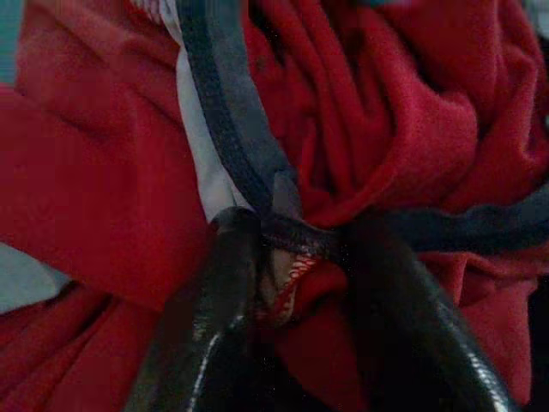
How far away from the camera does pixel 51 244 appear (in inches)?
3.48

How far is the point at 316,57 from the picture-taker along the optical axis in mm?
89

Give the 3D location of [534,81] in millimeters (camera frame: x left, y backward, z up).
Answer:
(-65, -85, 31)

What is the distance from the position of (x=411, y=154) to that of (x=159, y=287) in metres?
0.07

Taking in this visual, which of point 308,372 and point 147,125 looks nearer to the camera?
point 308,372

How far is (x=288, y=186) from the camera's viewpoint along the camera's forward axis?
0.296ft

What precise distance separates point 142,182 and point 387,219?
0.220 ft

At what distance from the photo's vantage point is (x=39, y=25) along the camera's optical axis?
117mm

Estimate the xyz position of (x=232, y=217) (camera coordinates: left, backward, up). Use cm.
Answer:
(1.0, -8.5, -0.3)

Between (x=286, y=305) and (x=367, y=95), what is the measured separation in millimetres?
53

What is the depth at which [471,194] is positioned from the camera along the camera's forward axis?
9.2 cm

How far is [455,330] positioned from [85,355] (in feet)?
0.27

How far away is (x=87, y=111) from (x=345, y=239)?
0.09 meters

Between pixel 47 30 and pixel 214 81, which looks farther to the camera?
pixel 47 30

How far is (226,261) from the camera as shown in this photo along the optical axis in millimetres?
68

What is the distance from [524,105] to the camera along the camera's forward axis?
82mm

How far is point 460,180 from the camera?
0.09 meters

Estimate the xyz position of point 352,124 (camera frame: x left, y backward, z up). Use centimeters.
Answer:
(-1.9, -8.5, 2.0)

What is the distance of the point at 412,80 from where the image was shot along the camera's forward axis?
77mm

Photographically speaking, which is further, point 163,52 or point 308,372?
point 163,52
